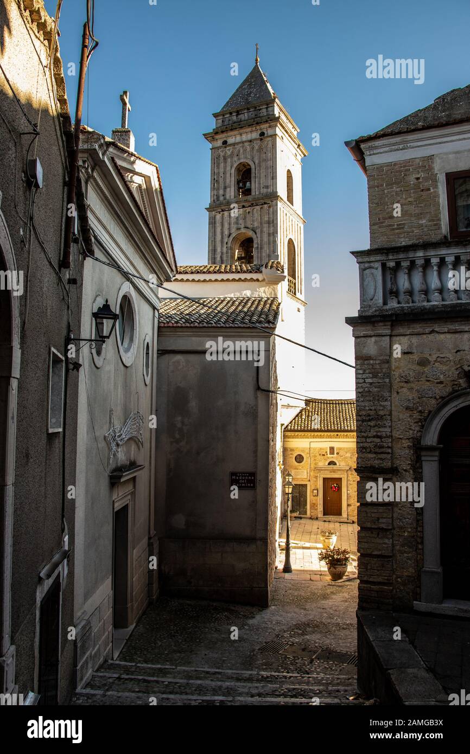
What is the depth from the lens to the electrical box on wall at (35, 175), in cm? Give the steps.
Edge pixels: (37, 157), (37, 189)
True size parallel to the image plane ≈ 25.9 cm
Size in the image = 189 − 157 = 32 px
Focal length ≈ 550 px
Depth = focal length × true size ÷ size in the image = 550 × 25.9 ÷ 32 = 445.2 cm
